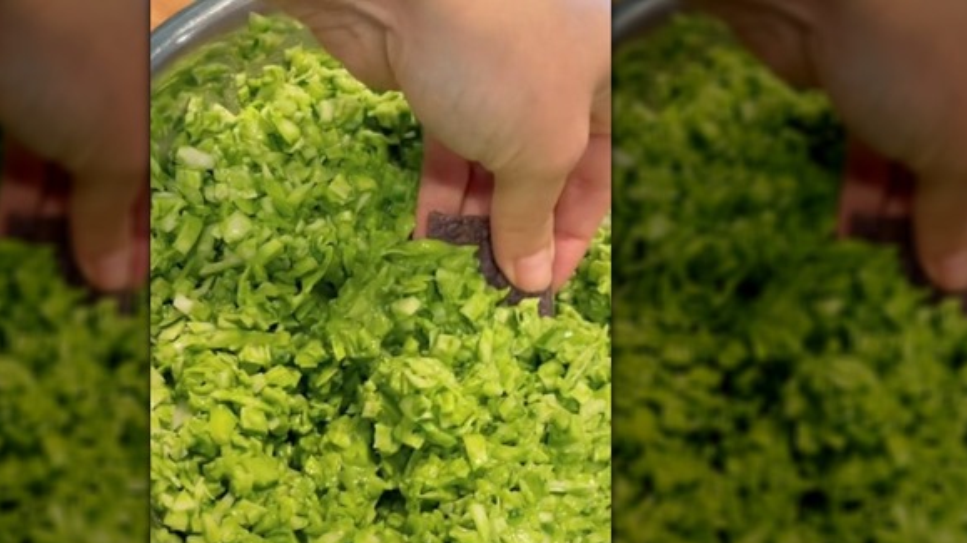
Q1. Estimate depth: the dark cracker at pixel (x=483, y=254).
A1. Estimated at 46.9 centimetres.

